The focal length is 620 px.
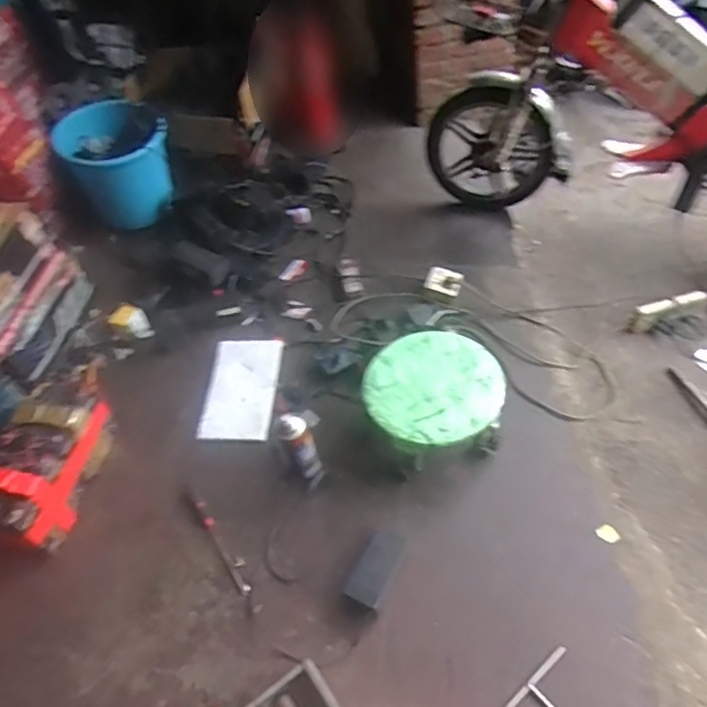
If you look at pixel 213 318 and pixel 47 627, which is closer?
pixel 47 627

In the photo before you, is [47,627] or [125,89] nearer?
[47,627]

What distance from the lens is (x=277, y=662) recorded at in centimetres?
122.2

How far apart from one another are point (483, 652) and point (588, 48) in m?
1.471

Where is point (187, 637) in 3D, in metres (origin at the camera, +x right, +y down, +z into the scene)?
(-0.344, 0.590, 1.277)

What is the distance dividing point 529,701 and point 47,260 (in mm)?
1561

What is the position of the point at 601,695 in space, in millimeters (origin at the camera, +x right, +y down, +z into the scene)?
(449, 620, 1116)

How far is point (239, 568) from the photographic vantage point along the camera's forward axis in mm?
1348

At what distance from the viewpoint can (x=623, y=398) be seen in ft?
4.969

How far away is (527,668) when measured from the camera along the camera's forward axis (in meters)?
1.152

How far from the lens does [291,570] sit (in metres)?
1.330

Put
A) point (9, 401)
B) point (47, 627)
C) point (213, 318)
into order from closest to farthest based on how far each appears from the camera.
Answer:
1. point (47, 627)
2. point (9, 401)
3. point (213, 318)

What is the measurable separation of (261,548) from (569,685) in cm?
66.8

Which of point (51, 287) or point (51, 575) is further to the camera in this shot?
point (51, 287)

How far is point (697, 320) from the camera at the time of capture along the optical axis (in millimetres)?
1638

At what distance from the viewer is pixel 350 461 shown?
5.442 ft

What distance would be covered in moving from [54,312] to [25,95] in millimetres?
717

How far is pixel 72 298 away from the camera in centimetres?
178.7

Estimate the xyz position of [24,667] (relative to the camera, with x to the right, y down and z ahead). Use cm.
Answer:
(-67.5, 64.5, 126.3)

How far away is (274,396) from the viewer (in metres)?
1.566

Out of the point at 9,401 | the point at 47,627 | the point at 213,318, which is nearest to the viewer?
the point at 47,627

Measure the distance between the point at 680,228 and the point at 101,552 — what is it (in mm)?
1867

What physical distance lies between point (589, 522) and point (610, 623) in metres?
0.200
